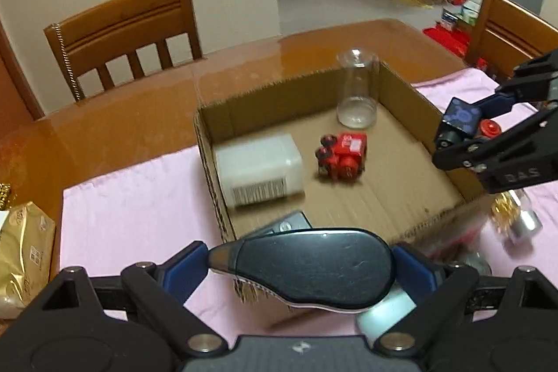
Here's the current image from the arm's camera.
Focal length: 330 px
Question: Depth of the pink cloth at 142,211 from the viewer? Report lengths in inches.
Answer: 13.8

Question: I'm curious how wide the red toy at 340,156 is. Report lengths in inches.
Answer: 2.0

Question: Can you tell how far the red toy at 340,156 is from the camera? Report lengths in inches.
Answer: 13.3

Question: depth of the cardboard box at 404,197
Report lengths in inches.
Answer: 13.0

